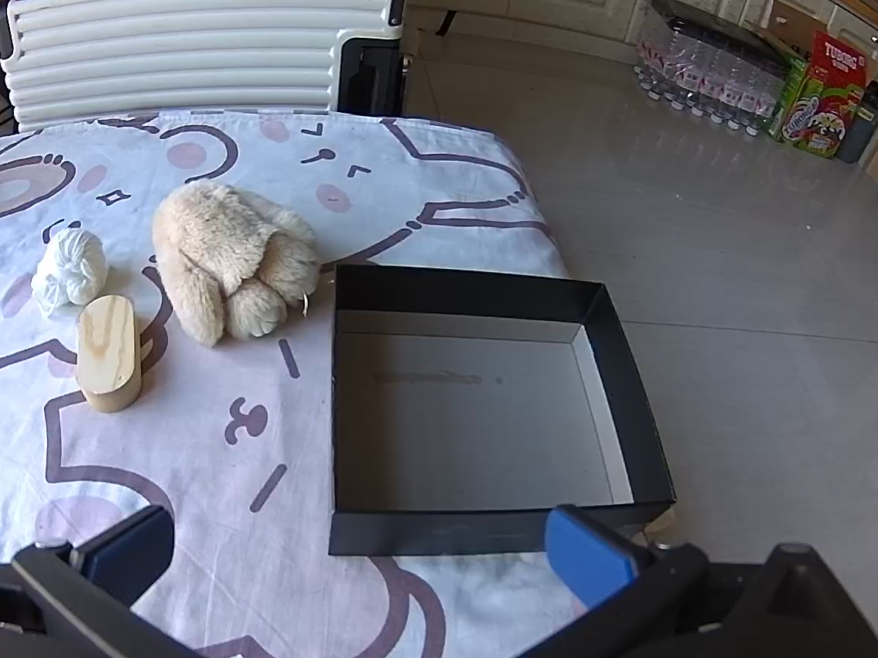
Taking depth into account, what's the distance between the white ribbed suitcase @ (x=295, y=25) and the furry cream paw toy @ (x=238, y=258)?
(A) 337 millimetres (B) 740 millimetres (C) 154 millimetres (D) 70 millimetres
(A)
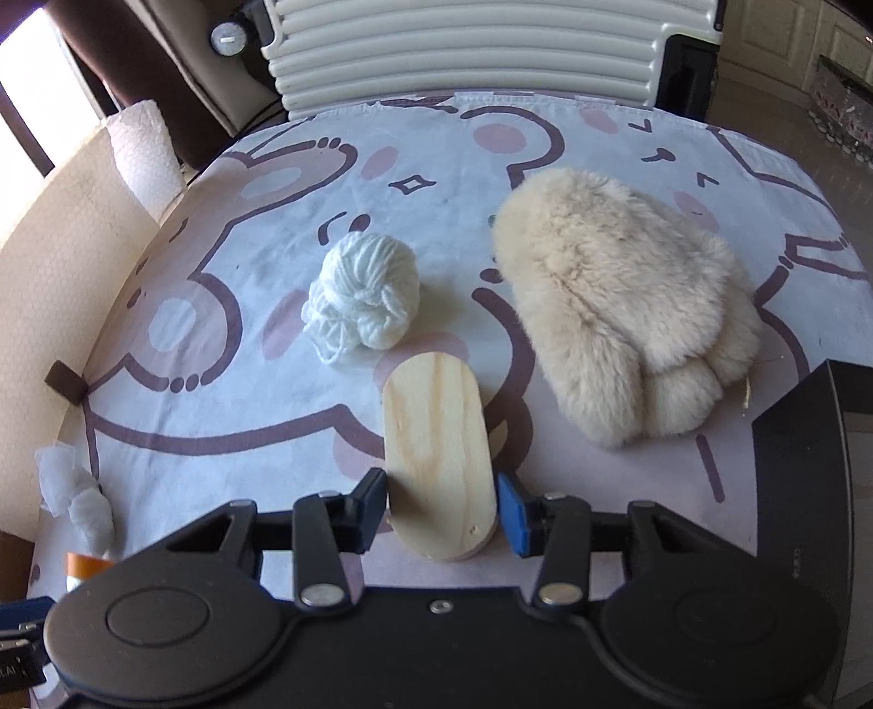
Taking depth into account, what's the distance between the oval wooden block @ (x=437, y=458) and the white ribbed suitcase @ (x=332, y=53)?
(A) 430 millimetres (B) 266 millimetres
(A)
